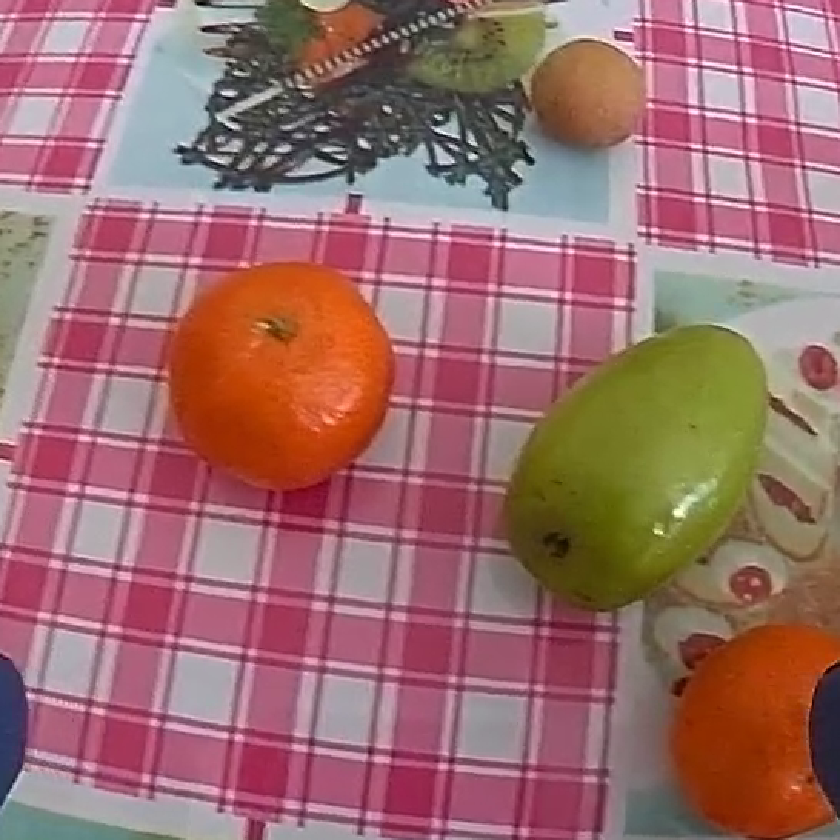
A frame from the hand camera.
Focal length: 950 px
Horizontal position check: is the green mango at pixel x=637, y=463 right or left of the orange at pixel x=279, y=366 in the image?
right

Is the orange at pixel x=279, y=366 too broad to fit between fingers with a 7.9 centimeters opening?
no

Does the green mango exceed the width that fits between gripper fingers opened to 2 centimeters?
yes

